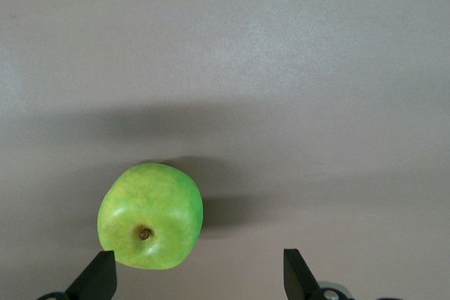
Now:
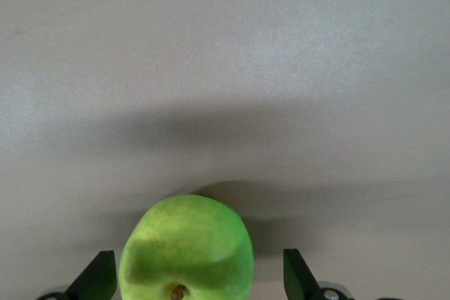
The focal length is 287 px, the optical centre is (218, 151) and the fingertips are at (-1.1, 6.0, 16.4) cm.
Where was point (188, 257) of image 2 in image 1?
[155, 205]
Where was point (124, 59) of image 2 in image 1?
[107, 51]
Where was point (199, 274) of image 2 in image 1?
[162, 217]
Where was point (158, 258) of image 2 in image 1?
[132, 204]
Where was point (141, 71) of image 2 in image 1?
[121, 62]
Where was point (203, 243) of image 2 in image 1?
[166, 195]
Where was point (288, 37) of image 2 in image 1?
[240, 48]
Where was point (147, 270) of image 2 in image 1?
[122, 214]
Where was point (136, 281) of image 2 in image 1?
[113, 222]
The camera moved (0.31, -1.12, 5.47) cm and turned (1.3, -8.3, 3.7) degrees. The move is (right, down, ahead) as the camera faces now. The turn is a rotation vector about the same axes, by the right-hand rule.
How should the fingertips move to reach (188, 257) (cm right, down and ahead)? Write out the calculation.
Same point in image 1: (155, 205)
Lens distortion: small
Without the rotation = (155, 205) rotated by (-1.3, 8.3, -3.7) degrees = (201, 213)
Shift in y = 213 - 257 = -44 px
Pixels from centre = 213 - 151 = 62 px
Depth = (focal length * move down - pixels from centre * move ahead) / shift = (287 * (-1.12) - 62 * 5.47) / (-44) = (-321.44 - 339.14) / (-44) = -660.58 / (-44) = 15.0 cm
Right of the camera = (x - centre x) * depth / focal length = (188 - 218) * 15.0 / 287 = -1.6 cm
Down from the camera = (y - centre y) * depth / focal length = (257 - 151) * 15.0 / 287 = 5.5 cm
Offset = (right, down, depth) - fingertips = (-1.6, 5.5, 15.0) - (-1.1, 6.0, 16.4) = (-0.5, -0.5, -1.4) cm
Between the fingers? yes
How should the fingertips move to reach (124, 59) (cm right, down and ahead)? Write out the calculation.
Same point in image 1: (107, 51)
Lens distortion: small
Without the rotation = (107, 51) rotated by (-1.3, 8.3, -3.7) degrees = (148, 68)
Shift in x = 148 - 124 = 24 px
Pixels from centre = 148 - 218 = -70 px
Depth = (focal length * move right - pixels from centre * move ahead) / shift = (287 * 0.31 - (-70) * 5.47) / 24 = (88.97 - (-382.9)) / 24 = 471.87 / 24 = 19.7 cm
Right of the camera = (x - centre x) * depth / focal length = (124 - 218) * 19.7 / 287 = -6.5 cm
Down from the camera = (y - centre y) * depth / focal length = (59 - 151) * 19.7 / 287 = -6.3 cm
Offset = (right, down, depth) - fingertips = (-6.5, -6.3, 19.7) - (-1.1, 6.0, 16.4) = (-5.4, -12.3, 3.3) cm
Between the fingers? no
